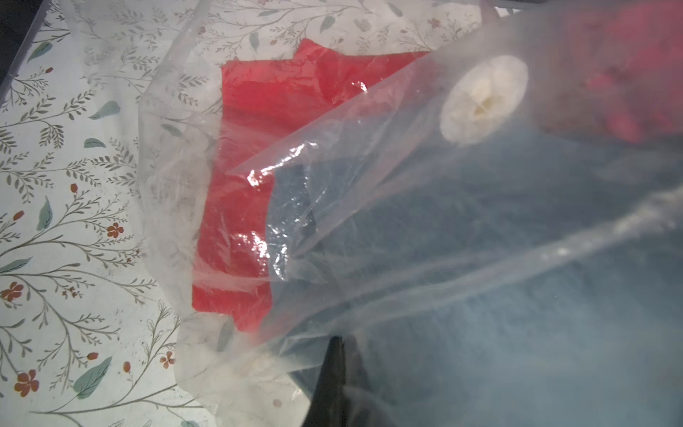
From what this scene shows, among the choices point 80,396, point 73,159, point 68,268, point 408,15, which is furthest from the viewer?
point 408,15

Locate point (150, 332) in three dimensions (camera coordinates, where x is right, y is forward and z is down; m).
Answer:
(-0.170, 0.212, 0.100)

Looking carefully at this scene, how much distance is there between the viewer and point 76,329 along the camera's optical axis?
20.9cm

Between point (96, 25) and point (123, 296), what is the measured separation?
0.318 metres

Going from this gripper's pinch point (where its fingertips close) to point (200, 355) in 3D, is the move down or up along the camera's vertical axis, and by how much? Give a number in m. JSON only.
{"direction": "down", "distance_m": 0.067}

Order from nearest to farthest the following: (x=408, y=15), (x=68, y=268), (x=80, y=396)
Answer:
(x=80, y=396)
(x=68, y=268)
(x=408, y=15)

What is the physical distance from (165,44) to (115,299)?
0.281 m

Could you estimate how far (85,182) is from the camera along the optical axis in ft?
0.801

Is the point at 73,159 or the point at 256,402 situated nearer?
the point at 256,402

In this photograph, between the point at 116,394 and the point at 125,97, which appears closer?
the point at 116,394

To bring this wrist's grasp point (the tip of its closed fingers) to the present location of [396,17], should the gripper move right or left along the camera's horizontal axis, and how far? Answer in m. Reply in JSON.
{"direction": "right", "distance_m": 0.077}

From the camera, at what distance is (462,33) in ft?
1.091

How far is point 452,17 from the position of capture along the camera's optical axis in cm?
34.0

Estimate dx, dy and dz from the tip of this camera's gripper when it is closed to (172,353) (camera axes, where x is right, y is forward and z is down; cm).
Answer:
(-14.8, 11.4, 6.5)

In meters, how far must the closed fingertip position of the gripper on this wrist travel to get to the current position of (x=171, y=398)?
0.201

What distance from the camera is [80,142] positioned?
25.5 centimetres

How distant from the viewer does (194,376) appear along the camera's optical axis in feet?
0.671

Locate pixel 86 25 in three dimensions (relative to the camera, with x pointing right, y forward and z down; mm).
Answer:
(-316, 295, -218)

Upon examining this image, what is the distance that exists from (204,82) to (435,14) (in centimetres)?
32.5

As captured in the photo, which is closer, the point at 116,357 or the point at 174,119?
the point at 116,357

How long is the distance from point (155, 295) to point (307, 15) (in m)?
0.359

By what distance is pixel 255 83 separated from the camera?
10.96 inches

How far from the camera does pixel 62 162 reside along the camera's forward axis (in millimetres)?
248

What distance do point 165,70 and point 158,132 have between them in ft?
0.262

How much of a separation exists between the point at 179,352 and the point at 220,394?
4.9 centimetres

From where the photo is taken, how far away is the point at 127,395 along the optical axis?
19.9cm

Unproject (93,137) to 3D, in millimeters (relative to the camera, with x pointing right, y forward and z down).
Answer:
(-268, 257, -76)
